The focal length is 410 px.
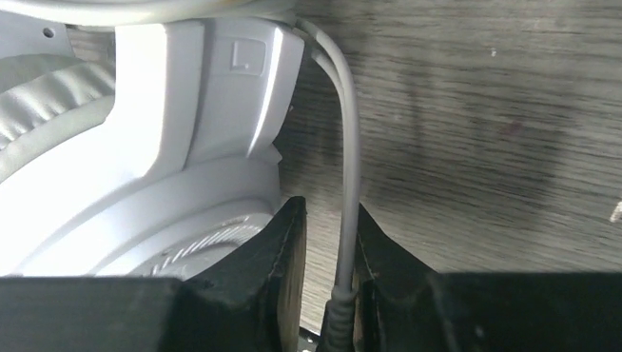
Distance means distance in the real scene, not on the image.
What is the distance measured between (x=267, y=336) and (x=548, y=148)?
0.301 ft

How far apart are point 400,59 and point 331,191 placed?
0.059m

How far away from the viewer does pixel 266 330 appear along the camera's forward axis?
65 millimetres

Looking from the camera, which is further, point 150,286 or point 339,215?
point 339,215

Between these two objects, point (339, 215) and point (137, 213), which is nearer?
point (137, 213)

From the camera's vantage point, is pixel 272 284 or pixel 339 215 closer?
pixel 272 284

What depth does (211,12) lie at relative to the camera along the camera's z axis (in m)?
0.089

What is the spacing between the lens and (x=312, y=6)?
0.457 feet

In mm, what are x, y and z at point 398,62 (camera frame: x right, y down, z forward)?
(28, -36, 128)

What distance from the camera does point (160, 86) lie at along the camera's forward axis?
3.53 inches

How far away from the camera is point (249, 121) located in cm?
11.2

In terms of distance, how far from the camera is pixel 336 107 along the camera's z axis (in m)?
0.148

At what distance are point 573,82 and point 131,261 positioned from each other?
0.393 ft

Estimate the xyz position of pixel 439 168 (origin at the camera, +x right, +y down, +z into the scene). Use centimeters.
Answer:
(4.2, -0.2, 13.2)

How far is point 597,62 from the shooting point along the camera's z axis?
9.8 centimetres

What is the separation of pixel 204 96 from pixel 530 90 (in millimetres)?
86

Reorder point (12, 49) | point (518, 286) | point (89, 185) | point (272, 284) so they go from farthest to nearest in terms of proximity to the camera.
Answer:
1. point (12, 49)
2. point (89, 185)
3. point (272, 284)
4. point (518, 286)

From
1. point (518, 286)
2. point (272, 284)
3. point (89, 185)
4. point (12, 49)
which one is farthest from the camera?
point (12, 49)

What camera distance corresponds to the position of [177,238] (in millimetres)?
105

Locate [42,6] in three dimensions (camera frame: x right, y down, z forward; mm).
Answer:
(-59, -37, 91)

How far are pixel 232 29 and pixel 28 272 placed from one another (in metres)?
0.075

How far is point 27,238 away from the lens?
100 millimetres
